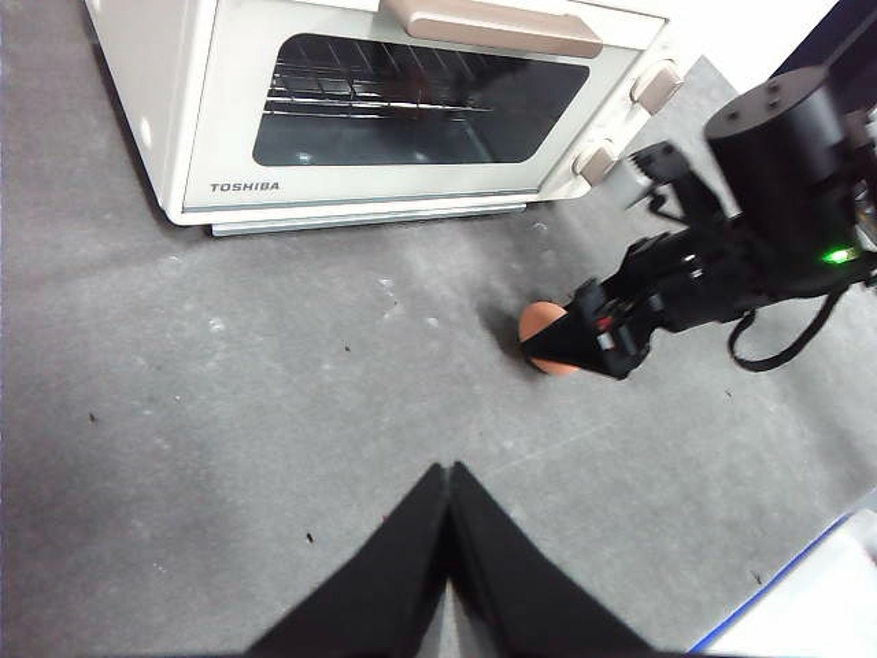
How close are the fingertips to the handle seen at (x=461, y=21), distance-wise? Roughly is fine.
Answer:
approx. 247mm
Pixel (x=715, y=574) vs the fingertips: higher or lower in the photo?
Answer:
lower
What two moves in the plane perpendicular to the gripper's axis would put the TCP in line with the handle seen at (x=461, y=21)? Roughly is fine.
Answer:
right 5mm / up 104mm
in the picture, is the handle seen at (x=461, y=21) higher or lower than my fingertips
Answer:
higher
